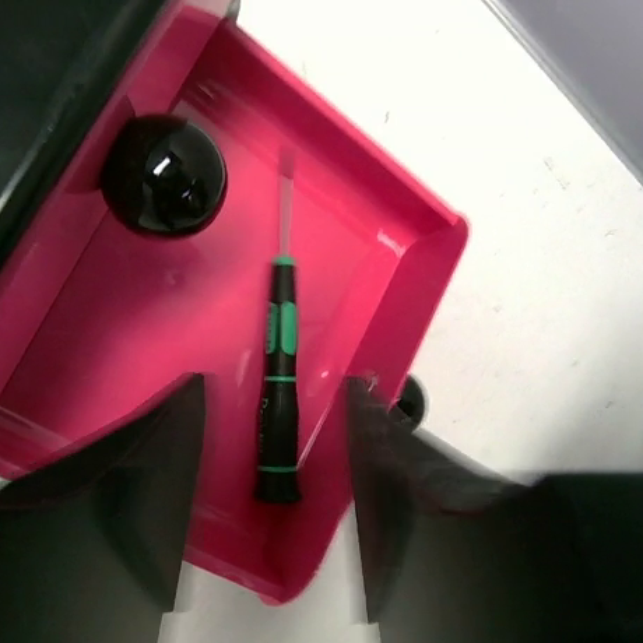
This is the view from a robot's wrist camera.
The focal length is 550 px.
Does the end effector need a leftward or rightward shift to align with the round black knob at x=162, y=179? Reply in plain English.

Compared with the jaws, the round black knob at x=162, y=179 is off to the left.

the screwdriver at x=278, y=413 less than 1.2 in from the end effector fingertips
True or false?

False

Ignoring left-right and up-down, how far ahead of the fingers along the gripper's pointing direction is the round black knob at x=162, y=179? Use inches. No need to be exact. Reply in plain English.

Along the gripper's pointing direction, the round black knob at x=162, y=179 lies ahead of the fingertips by 1 in.

